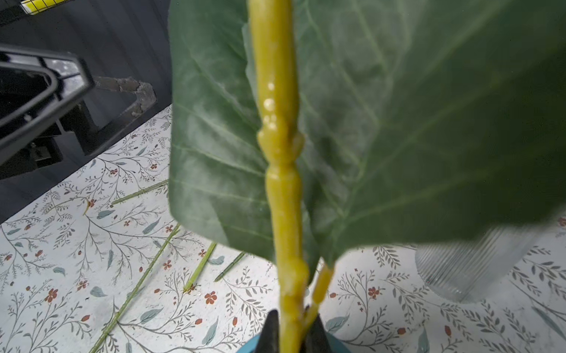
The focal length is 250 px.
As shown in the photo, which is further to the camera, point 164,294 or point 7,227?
point 7,227

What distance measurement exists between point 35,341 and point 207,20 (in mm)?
487

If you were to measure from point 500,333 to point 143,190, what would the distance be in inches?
22.61

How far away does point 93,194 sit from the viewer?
0.516 m

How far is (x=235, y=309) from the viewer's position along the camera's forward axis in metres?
0.328

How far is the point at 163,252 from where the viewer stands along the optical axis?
0.403m

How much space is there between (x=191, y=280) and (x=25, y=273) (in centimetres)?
29.7

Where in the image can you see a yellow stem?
[278,158]

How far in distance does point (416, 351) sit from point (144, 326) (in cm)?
33.9

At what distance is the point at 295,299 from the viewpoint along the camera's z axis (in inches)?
2.66

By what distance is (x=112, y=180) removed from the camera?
53.2 cm

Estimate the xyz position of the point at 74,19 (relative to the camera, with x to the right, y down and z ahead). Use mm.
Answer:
(-414, -291, 528)

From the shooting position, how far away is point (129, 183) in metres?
0.516

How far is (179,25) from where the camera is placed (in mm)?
84

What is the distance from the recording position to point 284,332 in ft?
0.236

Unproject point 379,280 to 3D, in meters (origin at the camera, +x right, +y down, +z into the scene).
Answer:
(0.126, 0.127, 0.315)

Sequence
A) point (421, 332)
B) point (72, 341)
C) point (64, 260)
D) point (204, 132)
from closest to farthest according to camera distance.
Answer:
point (204, 132) → point (421, 332) → point (72, 341) → point (64, 260)

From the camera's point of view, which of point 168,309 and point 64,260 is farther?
point 64,260
